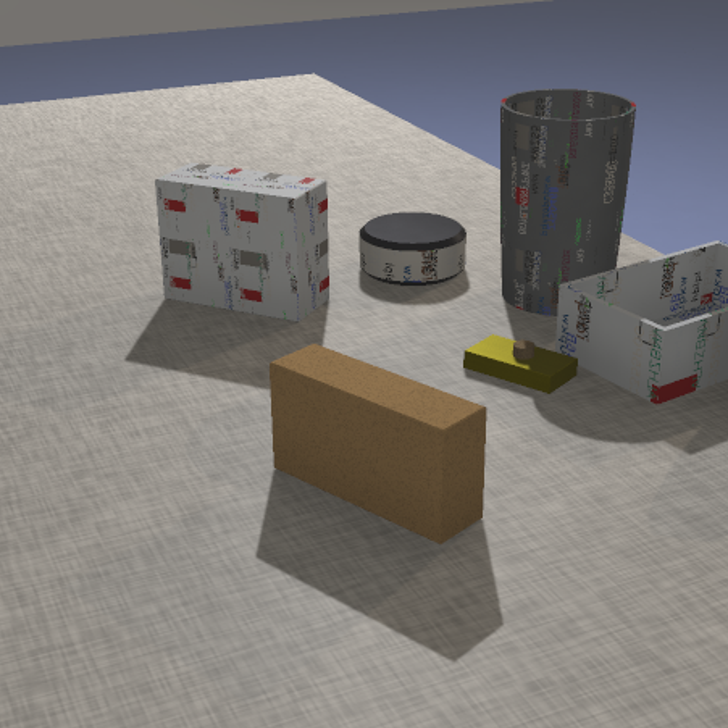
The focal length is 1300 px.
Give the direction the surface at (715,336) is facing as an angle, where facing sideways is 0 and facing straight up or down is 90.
roughly 0 deg
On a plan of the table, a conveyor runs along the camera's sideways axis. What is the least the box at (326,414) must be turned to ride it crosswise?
roughly 48 deg
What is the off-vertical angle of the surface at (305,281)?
roughly 0 deg
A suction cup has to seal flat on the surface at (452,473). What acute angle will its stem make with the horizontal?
roughly 0 deg
